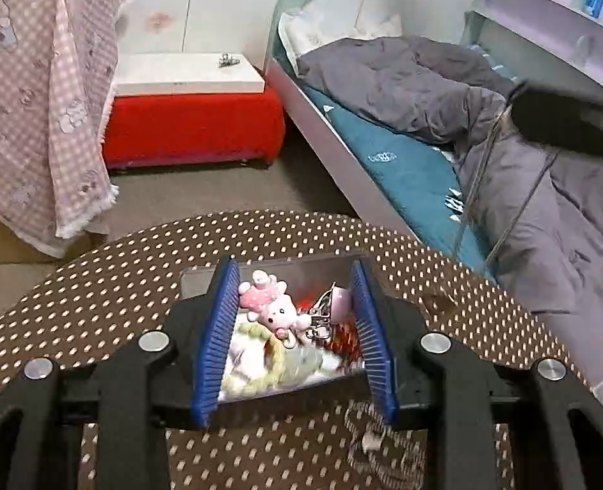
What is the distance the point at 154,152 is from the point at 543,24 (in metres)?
1.822

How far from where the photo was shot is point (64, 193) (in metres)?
0.772

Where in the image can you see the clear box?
(277, 268)

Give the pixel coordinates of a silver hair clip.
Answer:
(326,313)

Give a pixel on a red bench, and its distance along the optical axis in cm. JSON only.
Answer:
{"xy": [191, 131], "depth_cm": 133.7}

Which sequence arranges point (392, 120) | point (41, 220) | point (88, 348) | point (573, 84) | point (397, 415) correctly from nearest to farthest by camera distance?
1. point (397, 415)
2. point (88, 348)
3. point (41, 220)
4. point (392, 120)
5. point (573, 84)

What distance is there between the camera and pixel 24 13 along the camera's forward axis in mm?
546

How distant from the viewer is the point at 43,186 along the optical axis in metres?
0.806

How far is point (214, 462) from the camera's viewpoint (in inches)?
8.95

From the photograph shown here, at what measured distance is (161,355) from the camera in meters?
0.079

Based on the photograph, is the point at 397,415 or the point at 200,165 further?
the point at 200,165

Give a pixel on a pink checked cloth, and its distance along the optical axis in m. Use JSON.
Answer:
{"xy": [5, 82], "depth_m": 0.620}

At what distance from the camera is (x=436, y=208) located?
968 millimetres

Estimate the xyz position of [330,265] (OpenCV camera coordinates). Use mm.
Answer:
(22, 16, 297)

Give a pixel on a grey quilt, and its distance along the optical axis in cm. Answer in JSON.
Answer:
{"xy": [580, 223], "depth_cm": 89.6}

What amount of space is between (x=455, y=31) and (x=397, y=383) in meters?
2.235

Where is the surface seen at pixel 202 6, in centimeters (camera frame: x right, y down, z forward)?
(-39.4, -92.0, 131.3)

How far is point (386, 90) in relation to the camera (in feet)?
4.018

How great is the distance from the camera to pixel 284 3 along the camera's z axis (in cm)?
139.9

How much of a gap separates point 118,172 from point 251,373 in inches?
52.94

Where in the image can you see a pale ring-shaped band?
[267, 362]

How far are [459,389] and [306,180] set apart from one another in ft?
5.195

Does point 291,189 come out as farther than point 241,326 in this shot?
Yes
